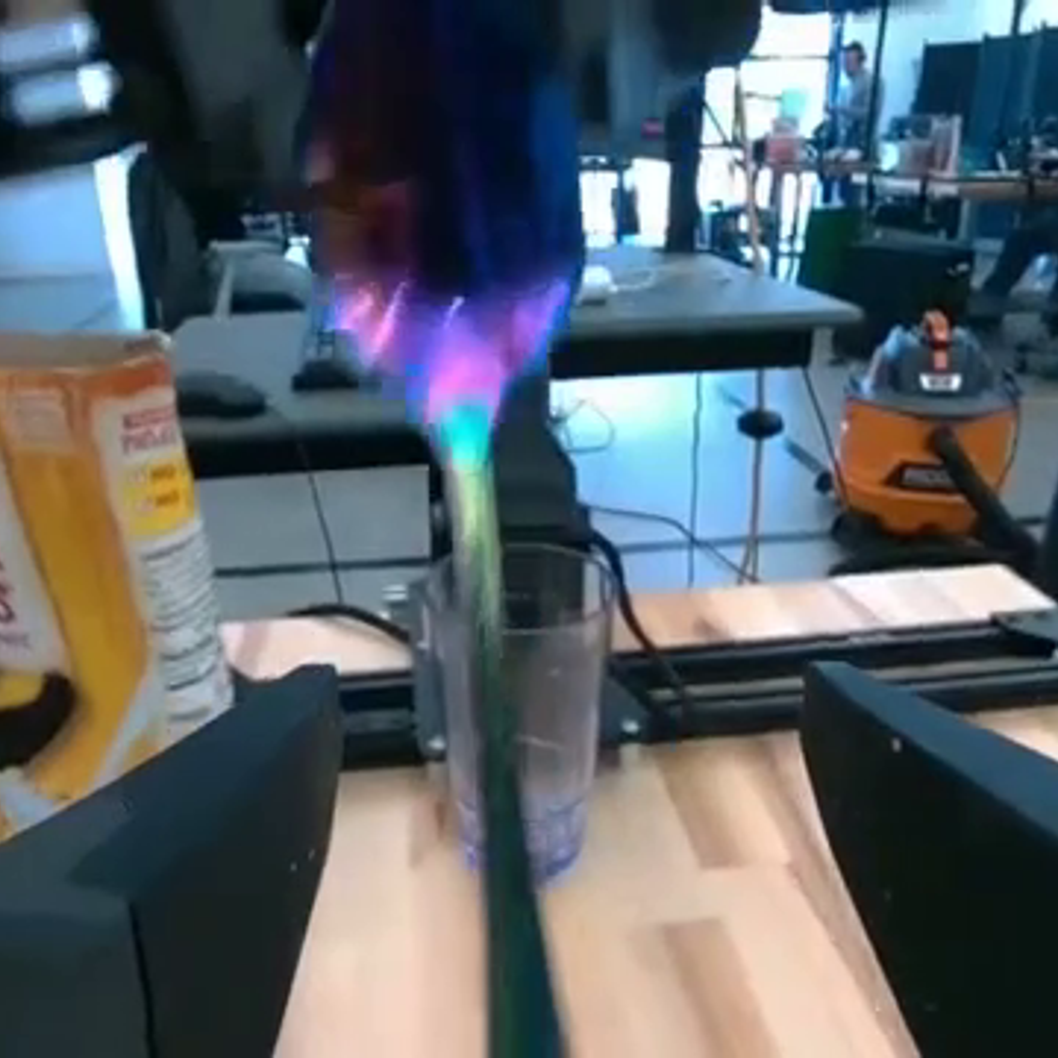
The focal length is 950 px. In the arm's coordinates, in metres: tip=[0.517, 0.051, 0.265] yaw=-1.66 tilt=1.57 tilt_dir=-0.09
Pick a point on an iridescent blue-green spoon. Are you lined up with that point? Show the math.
Iridescent blue-green spoon: at (456, 324)
Spot straight below the gripper: below the picture
Gap right in the picture ≈ -0.014 m
Gap up in the picture ≈ 0.019 m
Picture right, in the arm's axes = (cos(yaw), sin(yaw)) = (cos(-1.66), sin(-1.66)) = (-0.089, -0.996)
Picture up, in the arm's axes = (-sin(yaw), cos(yaw)) = (0.996, -0.089)
Move = gap right × picture right + gap up × picture up = -0.014 × (-0.089, -0.996) + 0.019 × (0.996, -0.089) = (0.020, 0.012) m
Target = tip + move = (0.517, 0.051) + (0.020, 0.012) = (0.537, 0.063) m
Distance to move = √(0.020² + 0.012²) = 0.023 m
Lined up (within 0.02 m)? 0.023 ≥ 0.02, so no
